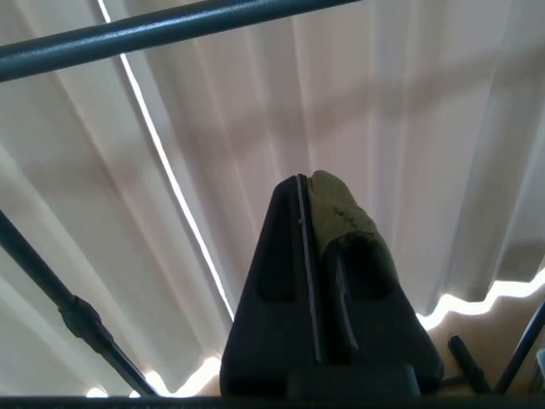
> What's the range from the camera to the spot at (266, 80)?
57.3 centimetres
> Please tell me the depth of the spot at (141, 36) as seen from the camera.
32.2 centimetres
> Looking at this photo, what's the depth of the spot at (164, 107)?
57.5 centimetres
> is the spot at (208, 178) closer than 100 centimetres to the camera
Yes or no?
yes
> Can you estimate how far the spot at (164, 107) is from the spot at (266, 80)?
16.5 centimetres
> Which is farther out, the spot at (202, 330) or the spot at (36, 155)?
the spot at (202, 330)
